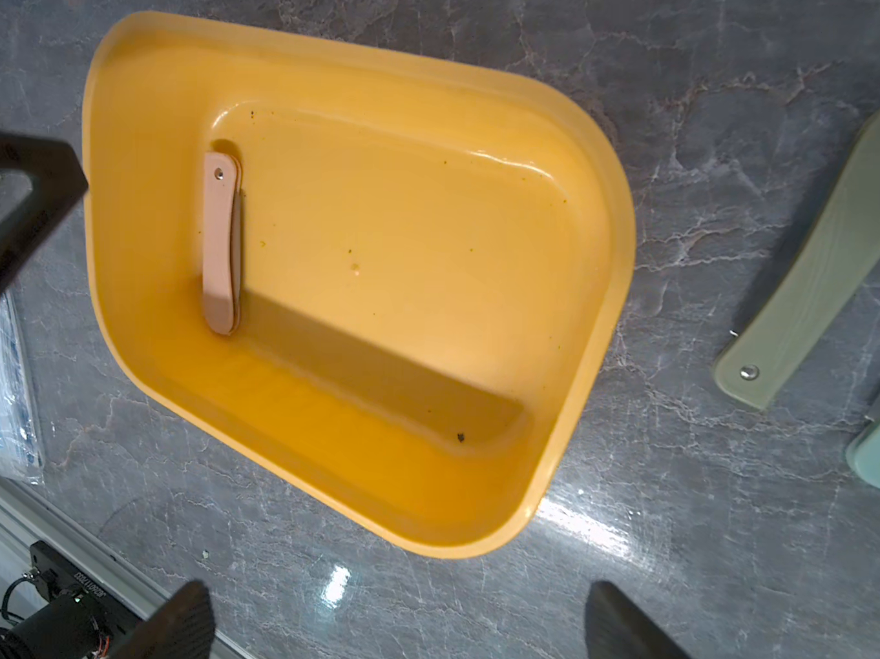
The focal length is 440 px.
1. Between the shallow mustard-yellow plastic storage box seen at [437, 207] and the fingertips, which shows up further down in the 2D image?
the fingertips
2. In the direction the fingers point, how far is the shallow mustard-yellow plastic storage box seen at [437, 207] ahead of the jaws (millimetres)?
150 millimeters
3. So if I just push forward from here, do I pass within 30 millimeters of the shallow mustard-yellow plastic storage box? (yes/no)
no
